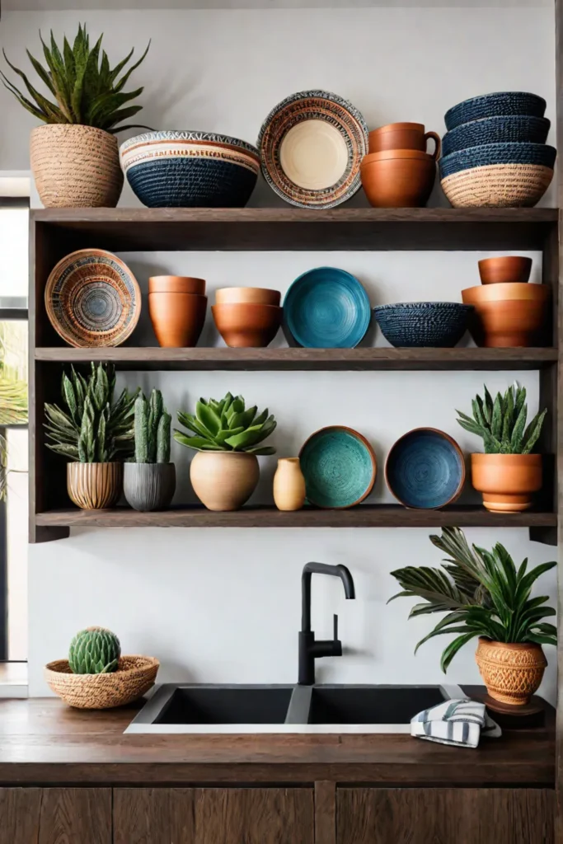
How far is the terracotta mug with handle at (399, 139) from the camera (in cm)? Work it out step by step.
Edge pixels: (367, 136), (440, 143)
Physical size ≈ 18.6 cm
Size in the image = √((440 - 367)² + (143 - 136)²) = 73 px
Focal length ≈ 740 px
Distance from the camera = focal length · physical size / size in the image = 740 · 18.6 / 73 = 188.5 cm
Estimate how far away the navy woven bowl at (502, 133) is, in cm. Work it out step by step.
Edge pixels: (441, 140), (549, 126)
Physical size ≈ 26.5 cm
Size in the image = √((549 - 441)² + (140 - 126)²) = 109 px
Distance from the camera = focal length · physical size / size in the image = 740 · 26.5 / 109 = 179.9 cm
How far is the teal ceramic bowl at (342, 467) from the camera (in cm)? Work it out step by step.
Edge pixels: (337, 426), (337, 509)
Physical size ≈ 22.9 cm
Size in the image = 509 - 426 = 83 px
Distance from the camera = focal length · physical size / size in the image = 740 · 22.9 / 83 = 204.2 cm
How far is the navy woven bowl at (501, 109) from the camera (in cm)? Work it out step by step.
Edge pixels: (444, 116), (545, 101)
Physical size ≈ 25.1 cm
Size in the image = √((545 - 444)² + (116 - 101)²) = 102 px
Distance from the camera = focal length · physical size / size in the image = 740 · 25.1 / 102 = 182.1 cm
